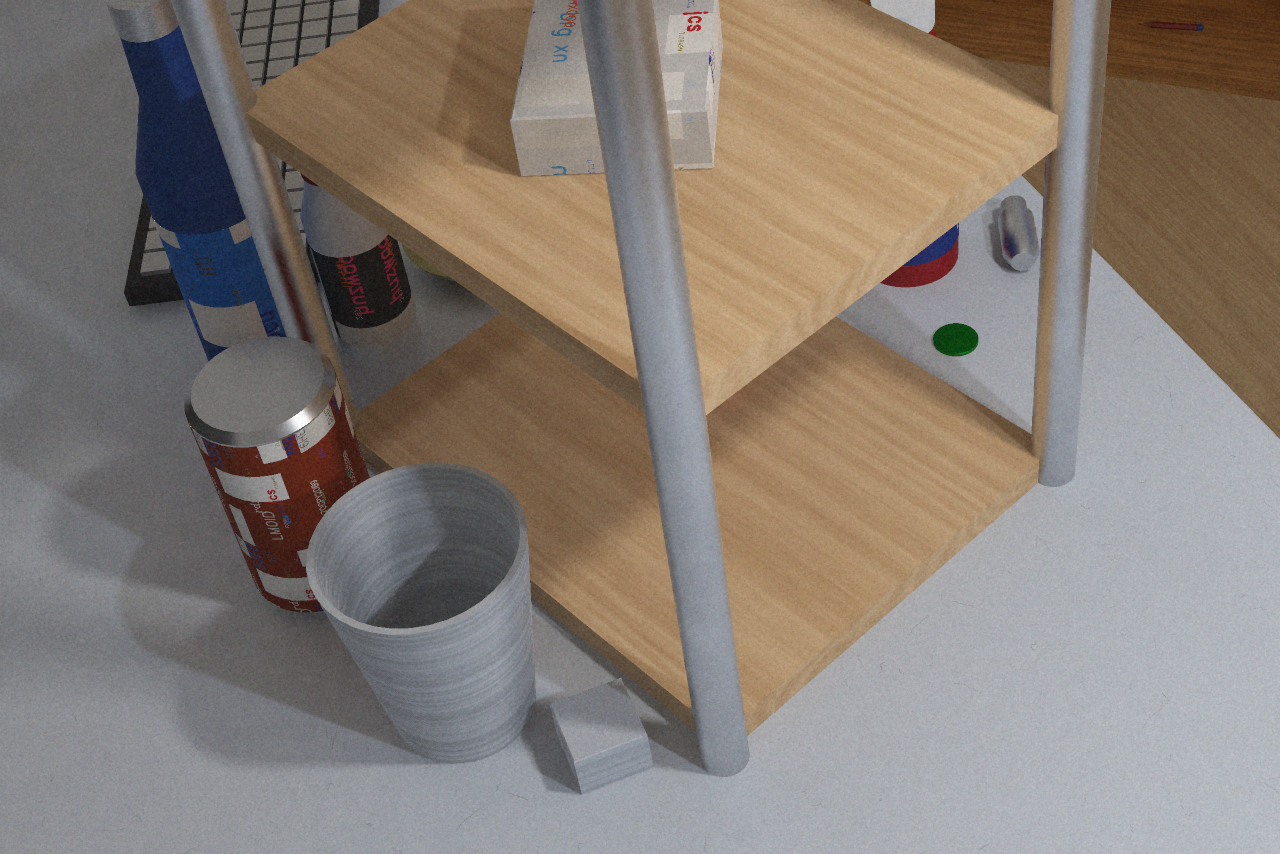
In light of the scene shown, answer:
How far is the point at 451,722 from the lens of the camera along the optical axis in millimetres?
780

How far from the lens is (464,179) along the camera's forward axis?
74.4 cm

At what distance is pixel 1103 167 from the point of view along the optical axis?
2.466 meters

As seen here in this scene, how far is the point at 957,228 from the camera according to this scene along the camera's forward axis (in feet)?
3.207

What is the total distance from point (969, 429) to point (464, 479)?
253mm

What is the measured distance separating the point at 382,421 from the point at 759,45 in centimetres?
28.2

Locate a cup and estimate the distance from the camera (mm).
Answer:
[429, 575], 819 mm

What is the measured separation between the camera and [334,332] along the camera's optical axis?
1010mm

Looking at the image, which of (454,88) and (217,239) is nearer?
(454,88)

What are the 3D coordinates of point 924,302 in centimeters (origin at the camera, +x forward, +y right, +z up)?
(97.4, 14.7, 6.4)

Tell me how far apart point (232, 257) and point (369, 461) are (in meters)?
0.120

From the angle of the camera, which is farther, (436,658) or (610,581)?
(610,581)

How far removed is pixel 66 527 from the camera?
3.061 feet

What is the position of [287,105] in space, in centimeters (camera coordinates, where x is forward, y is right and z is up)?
(79.2, -14.8, 13.5)

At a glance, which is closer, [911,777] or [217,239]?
[911,777]

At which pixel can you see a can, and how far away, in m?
(275, 454), 0.795 m

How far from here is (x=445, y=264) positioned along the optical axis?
724 millimetres

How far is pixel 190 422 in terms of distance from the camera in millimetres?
803

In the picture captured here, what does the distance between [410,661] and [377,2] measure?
606 mm
